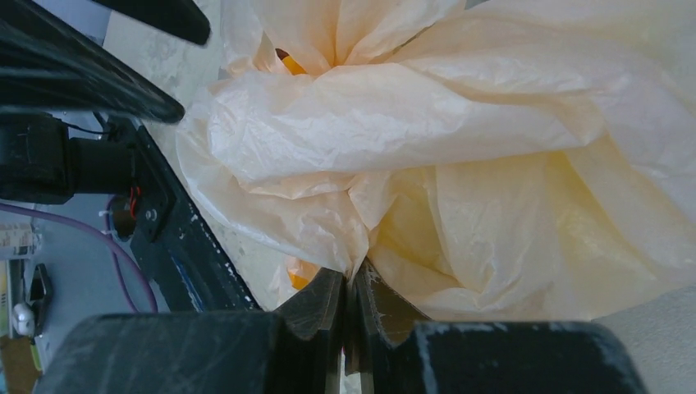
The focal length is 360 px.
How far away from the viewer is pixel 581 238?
0.155m

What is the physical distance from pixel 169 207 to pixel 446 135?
36.9 cm

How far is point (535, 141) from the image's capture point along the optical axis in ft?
0.328

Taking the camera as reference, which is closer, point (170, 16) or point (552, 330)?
point (552, 330)

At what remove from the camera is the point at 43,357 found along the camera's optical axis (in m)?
0.677

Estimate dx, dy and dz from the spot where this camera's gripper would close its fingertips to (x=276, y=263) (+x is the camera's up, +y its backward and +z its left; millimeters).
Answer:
(-25, -146, 63)

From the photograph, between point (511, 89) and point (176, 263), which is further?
point (176, 263)

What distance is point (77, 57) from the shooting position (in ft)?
0.357

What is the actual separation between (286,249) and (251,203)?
2.0 centimetres

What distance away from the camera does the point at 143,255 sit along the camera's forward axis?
0.426m

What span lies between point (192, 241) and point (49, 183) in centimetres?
14.5

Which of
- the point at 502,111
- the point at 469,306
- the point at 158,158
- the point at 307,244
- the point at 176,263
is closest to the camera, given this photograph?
the point at 502,111

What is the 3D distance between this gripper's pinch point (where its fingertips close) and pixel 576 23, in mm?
145

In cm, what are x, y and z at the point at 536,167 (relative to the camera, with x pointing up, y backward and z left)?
(1.4, -13.8, -7.1)

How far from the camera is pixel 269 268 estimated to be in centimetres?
30.0

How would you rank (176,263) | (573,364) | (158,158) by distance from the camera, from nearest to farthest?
(573,364), (176,263), (158,158)

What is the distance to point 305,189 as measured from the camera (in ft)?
0.382

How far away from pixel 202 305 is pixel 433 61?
0.333m

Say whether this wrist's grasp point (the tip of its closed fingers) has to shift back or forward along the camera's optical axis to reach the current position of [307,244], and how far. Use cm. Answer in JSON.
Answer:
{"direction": "back", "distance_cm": 3.1}

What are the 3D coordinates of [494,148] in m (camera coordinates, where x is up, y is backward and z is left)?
(0.015, -0.099, -0.039)

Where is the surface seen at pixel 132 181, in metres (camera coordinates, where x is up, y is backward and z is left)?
(0.024, -0.420, 0.264)

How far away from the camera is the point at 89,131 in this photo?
483 millimetres

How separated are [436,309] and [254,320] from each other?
115mm

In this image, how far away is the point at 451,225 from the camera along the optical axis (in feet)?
0.438

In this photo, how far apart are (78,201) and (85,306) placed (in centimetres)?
16.6

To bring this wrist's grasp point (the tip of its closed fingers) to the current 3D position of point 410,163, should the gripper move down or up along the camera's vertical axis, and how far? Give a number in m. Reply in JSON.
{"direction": "up", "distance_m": 0.037}

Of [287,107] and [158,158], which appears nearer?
[287,107]
